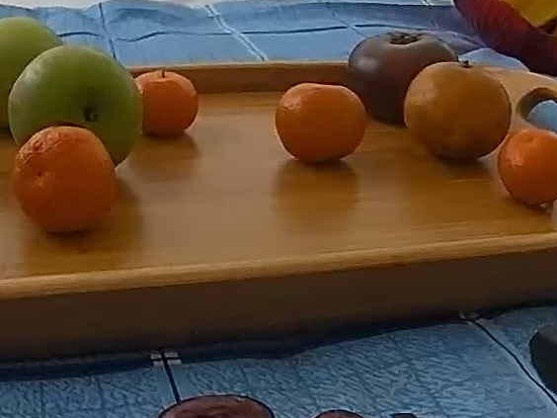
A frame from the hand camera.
In a copy of this image mirrored left-to-right, is the dull orange fruit seen at (537,164) to the right or left of the small orange seen at (65,177)?
Answer:
left
If this camera image were flipped horizontally twice, which side of the dull orange fruit seen at (537,164) would the small orange seen at (65,177) be on: right or left?
Answer:
left
Which half of the frame is the worse place to drop a tool that must not touch the part of the red bowl seen at (499,26), left or right?
Answer:
right
